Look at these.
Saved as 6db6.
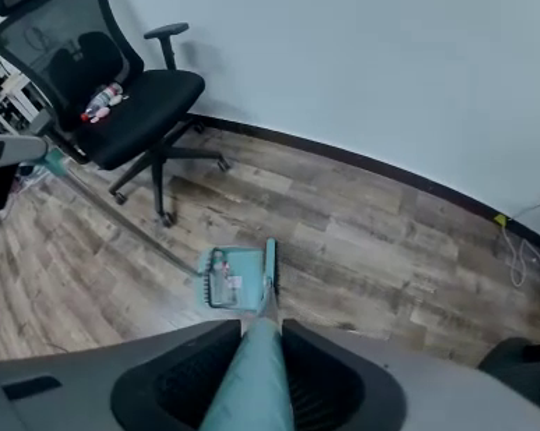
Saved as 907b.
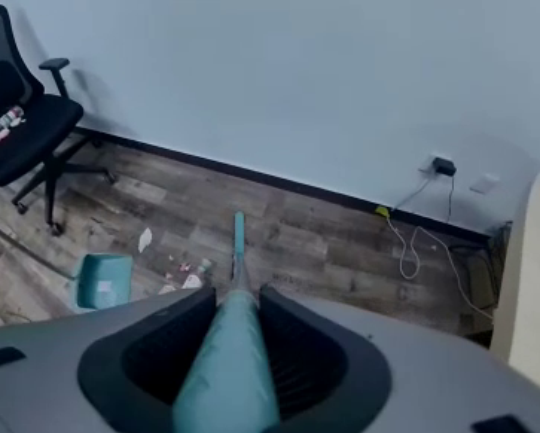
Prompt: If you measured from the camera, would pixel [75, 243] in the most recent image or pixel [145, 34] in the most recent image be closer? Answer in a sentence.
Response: That's pixel [145, 34] in the most recent image.

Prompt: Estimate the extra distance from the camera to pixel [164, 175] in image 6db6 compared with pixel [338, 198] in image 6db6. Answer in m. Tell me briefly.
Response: 0.180m.

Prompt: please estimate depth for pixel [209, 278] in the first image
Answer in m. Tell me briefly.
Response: 0.733m, roughly.

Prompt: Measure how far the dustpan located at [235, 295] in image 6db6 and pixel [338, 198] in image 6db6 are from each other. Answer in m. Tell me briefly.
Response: About 0.589m, straight-line.

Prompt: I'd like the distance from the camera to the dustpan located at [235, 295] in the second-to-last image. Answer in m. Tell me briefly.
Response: Roughly 0.750m from the viewpoint.

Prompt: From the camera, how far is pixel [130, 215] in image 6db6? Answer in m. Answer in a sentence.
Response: Its depth is about 0.981m.

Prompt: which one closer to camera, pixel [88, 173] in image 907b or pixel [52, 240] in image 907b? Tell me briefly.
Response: pixel [52, 240] in image 907b

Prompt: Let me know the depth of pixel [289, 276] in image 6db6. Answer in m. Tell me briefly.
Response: 0.769m or so.

